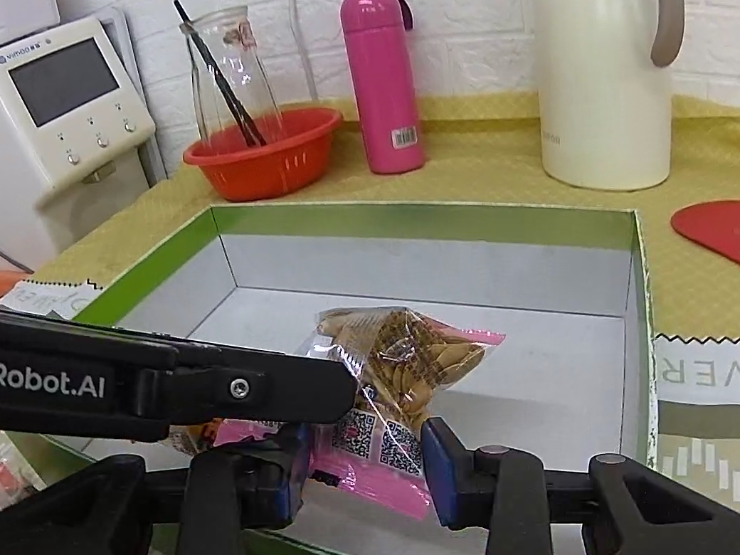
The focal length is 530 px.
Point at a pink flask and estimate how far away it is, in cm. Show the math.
Pixel: (383, 81)
Edges: (352, 84), (414, 78)
Apparent size = √((414 − 352)² + (84 − 78)²) = 62 px
Real size ≈ 6.3 cm
Distance = focal length × real size ÷ apparent size = 530 × 6.3 ÷ 62 = 53.9 cm
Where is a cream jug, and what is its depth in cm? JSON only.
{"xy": [607, 60], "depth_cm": 38.0}
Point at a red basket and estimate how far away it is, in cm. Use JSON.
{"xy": [265, 152], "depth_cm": 49.7}
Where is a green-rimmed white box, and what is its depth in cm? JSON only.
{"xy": [422, 213], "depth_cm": 29.6}
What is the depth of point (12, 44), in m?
0.537
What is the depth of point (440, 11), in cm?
52.0
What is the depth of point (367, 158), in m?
0.563
